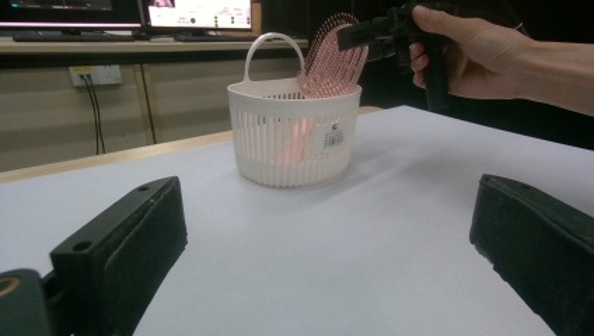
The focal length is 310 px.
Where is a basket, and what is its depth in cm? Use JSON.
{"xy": [293, 130], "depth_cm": 30.5}
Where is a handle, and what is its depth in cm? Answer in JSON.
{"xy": [271, 35], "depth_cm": 35.2}
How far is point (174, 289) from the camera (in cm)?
20.8
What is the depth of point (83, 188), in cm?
32.2
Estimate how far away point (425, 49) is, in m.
0.342
